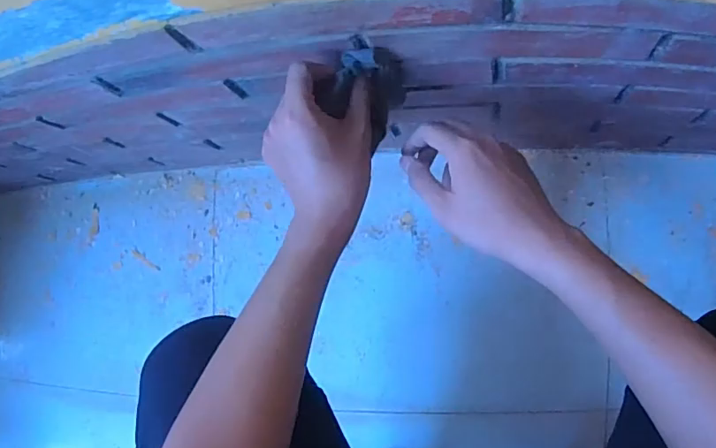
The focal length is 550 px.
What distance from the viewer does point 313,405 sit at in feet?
1.608

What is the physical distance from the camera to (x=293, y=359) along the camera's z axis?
39.0cm

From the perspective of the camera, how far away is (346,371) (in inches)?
30.86

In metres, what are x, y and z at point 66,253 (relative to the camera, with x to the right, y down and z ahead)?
(-0.536, 0.044, 0.899)

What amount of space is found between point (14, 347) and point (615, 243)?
3.582 ft

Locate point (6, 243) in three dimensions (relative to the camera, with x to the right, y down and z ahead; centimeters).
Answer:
(-70.5, 2.2, 92.5)

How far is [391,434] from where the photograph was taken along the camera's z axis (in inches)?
29.64

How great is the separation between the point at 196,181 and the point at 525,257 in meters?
0.627

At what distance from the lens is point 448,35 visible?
0.423 meters

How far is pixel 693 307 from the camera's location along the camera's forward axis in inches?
26.48

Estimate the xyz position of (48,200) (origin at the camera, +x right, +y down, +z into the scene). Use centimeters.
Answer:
(-59.2, -5.8, 92.1)

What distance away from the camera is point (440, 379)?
73.3cm

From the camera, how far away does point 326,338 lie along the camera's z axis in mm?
802

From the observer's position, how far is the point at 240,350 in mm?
373
